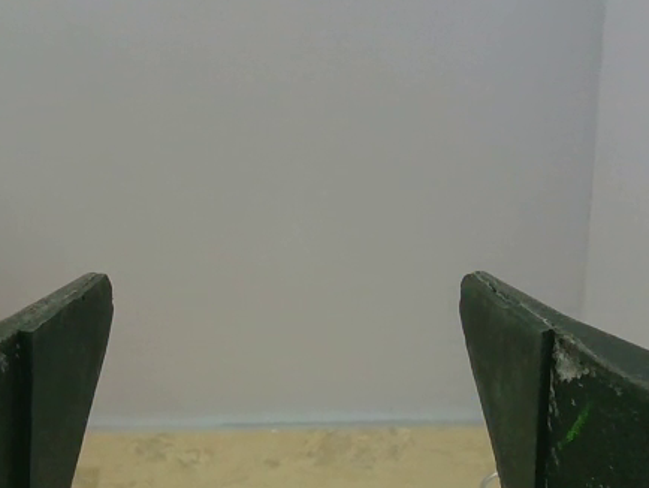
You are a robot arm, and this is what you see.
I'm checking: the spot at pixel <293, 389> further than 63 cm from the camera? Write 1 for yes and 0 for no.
1
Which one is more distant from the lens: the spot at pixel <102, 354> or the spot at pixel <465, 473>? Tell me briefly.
Probably the spot at pixel <465, 473>.
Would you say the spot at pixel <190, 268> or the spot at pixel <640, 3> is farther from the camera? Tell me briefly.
Probably the spot at pixel <190, 268>.
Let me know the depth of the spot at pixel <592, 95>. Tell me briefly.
Roughly 74.5 cm.
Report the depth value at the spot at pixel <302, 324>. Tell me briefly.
That's 89.4 cm.
